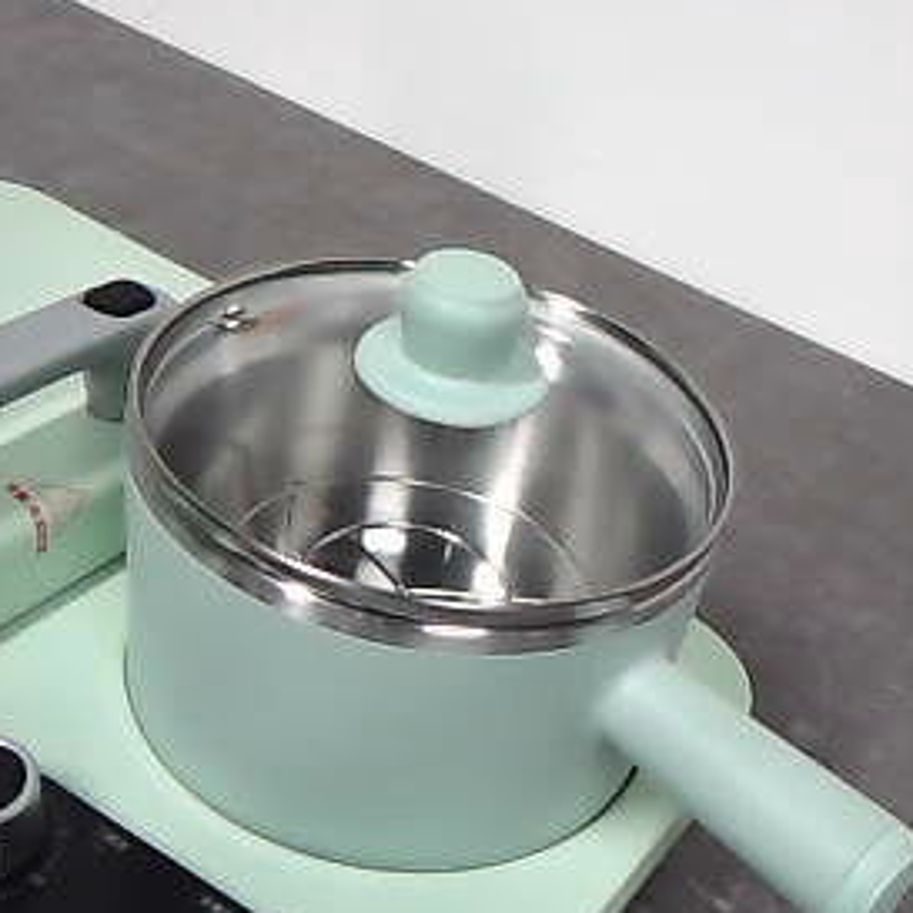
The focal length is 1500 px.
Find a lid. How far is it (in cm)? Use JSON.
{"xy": [449, 409], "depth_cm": 36.3}
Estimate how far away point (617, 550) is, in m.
0.41
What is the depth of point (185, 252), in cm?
72.3
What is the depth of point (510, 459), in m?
0.40
